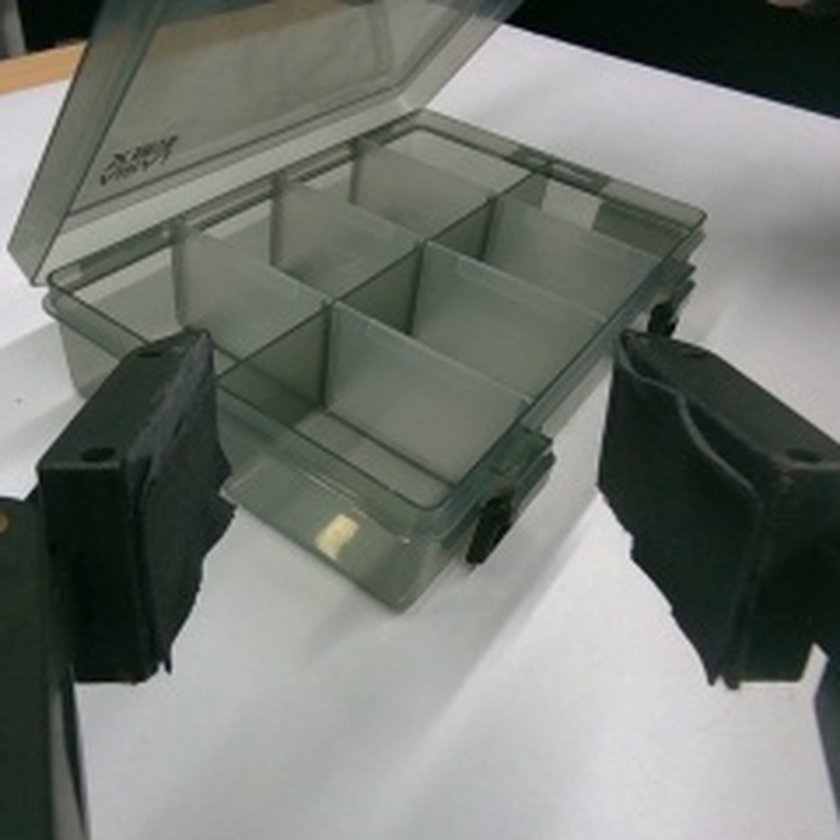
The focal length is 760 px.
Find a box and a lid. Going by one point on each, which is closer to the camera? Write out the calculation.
Box: pixel (414, 271), depth ≈ 24.6 cm
Lid: pixel (222, 82), depth ≈ 20.2 cm
Compare the depths: 20.2 < 24.6
Answer: lid
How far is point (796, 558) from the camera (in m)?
0.076
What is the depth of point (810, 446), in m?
0.078
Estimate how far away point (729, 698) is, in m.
0.181
